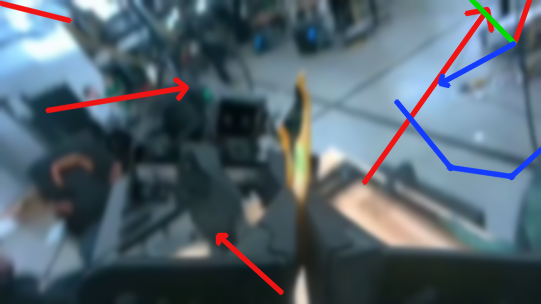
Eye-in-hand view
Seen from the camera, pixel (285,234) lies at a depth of 7 centimetres.
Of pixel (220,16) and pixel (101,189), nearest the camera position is pixel (101,189).
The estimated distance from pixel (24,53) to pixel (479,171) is 571 centimetres.
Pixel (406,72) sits 293 centimetres from the camera.
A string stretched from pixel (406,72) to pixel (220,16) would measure 385 centimetres.
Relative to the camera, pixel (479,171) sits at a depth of 156 centimetres.
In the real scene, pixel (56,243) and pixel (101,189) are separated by 42 centimetres, point to point.
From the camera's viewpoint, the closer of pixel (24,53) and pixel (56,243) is pixel (56,243).
